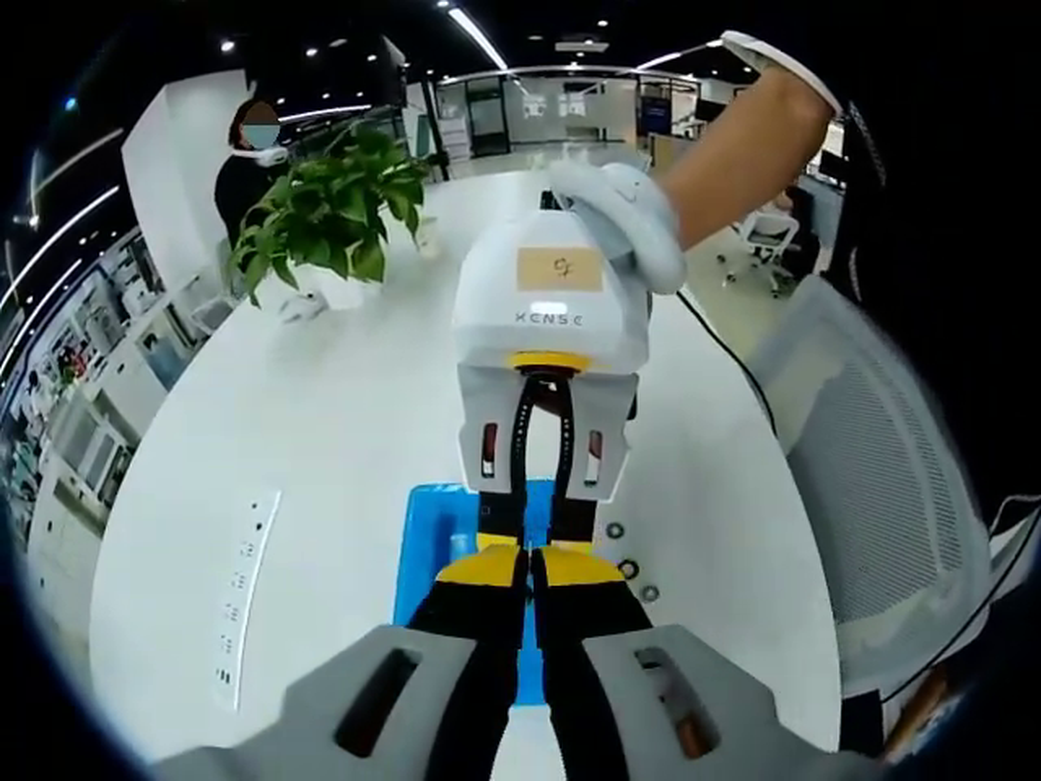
the tan label longest visible dimension ... 2.5 cm.
d(the blue container @ (439, 536), the tan label @ (544, 267)) ... 25.5 cm.
